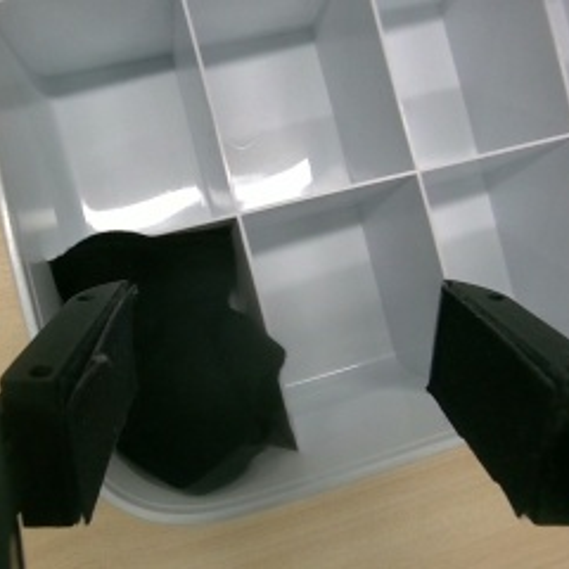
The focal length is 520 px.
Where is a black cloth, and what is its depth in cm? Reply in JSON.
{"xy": [207, 416], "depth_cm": 14.1}
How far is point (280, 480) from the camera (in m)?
0.14
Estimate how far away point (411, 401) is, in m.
0.18
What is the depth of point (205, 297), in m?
0.17
